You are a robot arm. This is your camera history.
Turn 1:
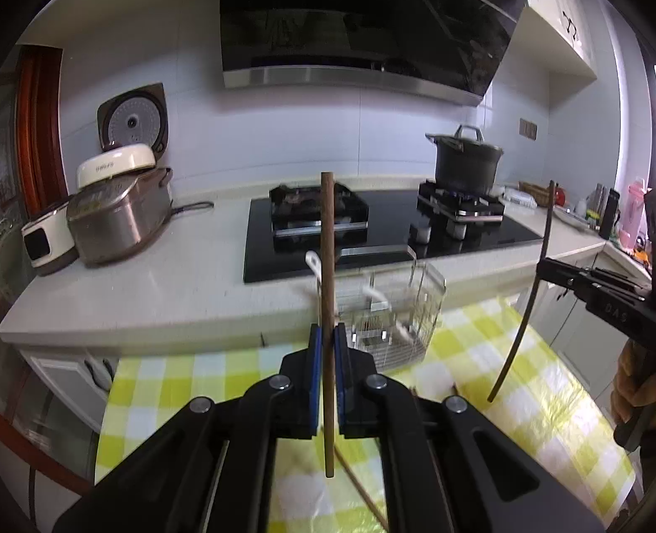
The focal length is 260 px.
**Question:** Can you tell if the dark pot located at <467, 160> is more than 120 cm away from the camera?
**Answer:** no

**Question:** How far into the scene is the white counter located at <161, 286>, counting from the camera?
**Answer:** 39.0 cm

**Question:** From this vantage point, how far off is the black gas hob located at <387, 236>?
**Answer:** 53.4 cm

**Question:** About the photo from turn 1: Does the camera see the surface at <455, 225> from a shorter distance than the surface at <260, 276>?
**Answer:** no

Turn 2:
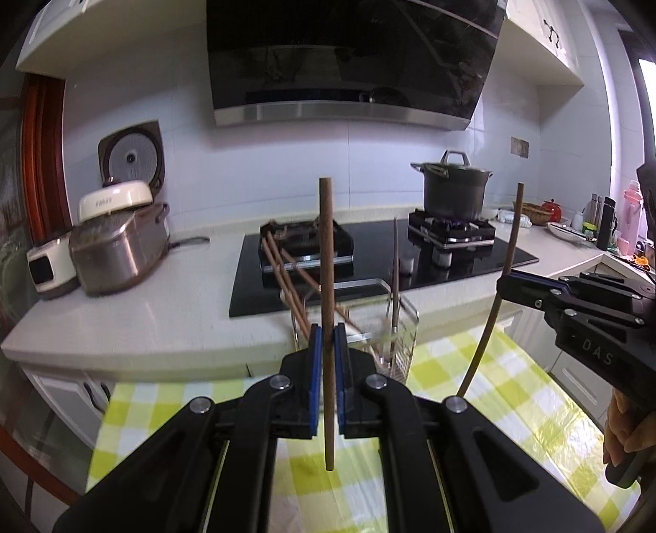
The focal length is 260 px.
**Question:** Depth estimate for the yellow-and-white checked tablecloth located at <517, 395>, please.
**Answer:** 31.1 cm

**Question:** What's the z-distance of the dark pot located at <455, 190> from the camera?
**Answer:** 61.1 cm

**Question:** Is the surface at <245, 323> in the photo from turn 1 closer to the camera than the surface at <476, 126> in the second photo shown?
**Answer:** yes

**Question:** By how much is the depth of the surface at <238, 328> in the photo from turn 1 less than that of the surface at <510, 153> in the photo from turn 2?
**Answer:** 64.9 cm

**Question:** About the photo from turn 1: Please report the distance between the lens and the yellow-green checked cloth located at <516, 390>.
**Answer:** 30.0 cm

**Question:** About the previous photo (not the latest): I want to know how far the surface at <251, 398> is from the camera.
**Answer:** 6.5 cm

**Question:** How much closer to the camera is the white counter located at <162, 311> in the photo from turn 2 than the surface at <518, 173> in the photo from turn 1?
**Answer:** 62.9 cm

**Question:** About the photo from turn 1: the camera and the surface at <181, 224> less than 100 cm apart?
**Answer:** yes

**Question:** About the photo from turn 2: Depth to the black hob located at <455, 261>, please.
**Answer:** 57.1 cm

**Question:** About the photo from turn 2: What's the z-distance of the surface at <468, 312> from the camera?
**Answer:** 43.3 cm

